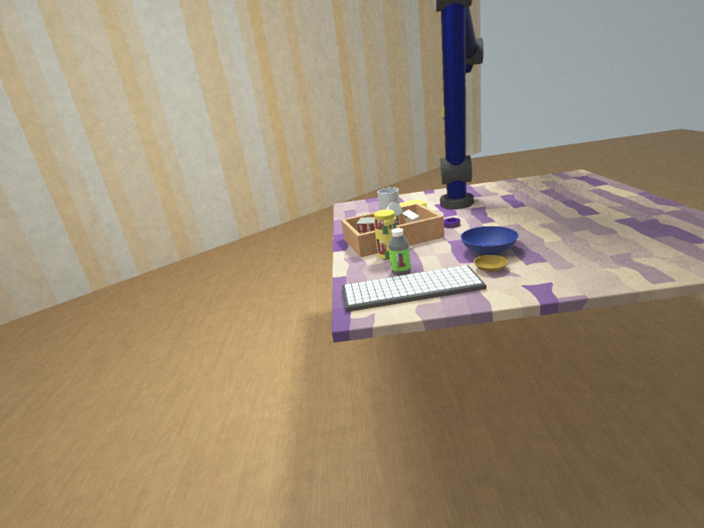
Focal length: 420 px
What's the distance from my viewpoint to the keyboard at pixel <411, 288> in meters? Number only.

1.07

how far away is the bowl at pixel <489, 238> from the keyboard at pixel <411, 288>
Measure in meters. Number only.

0.39

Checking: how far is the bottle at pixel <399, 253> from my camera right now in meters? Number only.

1.15

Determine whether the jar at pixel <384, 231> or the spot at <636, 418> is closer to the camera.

jar at pixel <384, 231>

